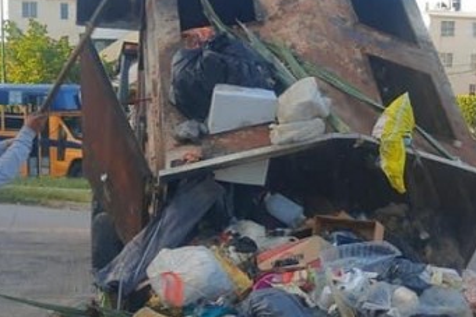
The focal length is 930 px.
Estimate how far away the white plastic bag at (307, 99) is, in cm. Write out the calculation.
Opposite edges: (277, 101), (330, 101)
Physical span ~ 30.9 cm
Span in pixels = 330 - 277 = 53 px
Depth = focal length * physical span / span in pixels = 930 * 30.9 / 53 = 542.2 cm
